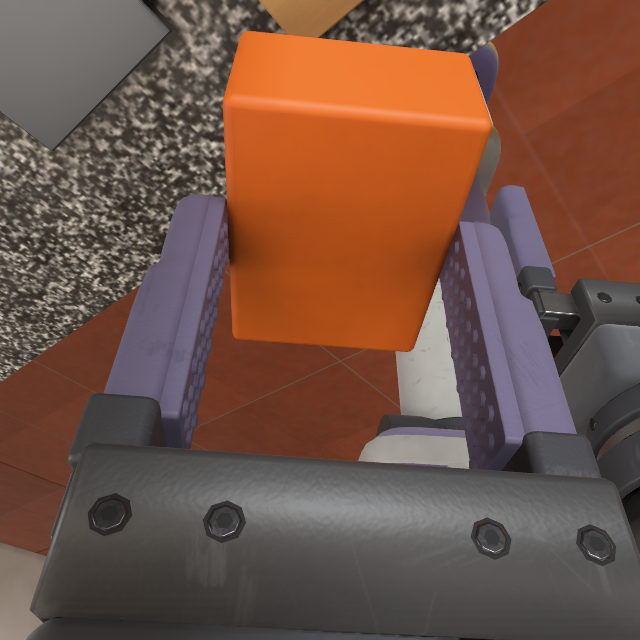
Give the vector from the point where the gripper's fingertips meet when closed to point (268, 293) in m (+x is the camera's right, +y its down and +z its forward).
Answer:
(-0.017, 0.013, 0.008)

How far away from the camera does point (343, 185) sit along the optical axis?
0.370 feet

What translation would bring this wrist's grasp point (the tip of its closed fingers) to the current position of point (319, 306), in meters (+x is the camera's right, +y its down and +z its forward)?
(-0.005, 0.016, 0.012)

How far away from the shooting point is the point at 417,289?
135 millimetres

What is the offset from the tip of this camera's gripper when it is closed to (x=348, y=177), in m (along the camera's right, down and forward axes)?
(0.001, -0.009, -0.017)

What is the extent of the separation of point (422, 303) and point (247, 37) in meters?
0.071

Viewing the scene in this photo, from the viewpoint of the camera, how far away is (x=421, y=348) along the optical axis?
0.556 m

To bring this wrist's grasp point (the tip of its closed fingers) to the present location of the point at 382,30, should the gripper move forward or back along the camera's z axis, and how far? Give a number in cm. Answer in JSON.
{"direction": "forward", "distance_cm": 25.8}

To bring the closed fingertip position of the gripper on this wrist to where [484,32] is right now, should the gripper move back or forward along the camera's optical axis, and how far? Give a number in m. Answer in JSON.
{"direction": "forward", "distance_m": 0.257}

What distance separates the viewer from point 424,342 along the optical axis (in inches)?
21.99

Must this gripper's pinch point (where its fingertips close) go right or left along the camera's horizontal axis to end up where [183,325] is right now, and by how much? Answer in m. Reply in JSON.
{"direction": "left", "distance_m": 0.028}

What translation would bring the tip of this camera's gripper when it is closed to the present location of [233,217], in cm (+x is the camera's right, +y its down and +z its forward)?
(-2.3, -0.3, -0.9)

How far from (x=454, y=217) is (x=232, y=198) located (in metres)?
0.047

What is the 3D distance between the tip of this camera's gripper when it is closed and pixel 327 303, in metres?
0.019

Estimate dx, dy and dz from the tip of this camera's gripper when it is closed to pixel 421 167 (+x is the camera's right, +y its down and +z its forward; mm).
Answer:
(15, -11, -20)

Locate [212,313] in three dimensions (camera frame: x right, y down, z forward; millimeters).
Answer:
(-21, -1, 108)

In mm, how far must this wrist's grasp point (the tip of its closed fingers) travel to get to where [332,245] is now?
5

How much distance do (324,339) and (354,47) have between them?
7.1 centimetres

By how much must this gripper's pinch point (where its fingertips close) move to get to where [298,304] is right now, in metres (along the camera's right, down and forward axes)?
(-0.010, 0.015, 0.011)

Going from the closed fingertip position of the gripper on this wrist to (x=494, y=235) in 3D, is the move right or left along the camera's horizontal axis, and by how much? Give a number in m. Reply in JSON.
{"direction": "right", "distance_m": 0.033}
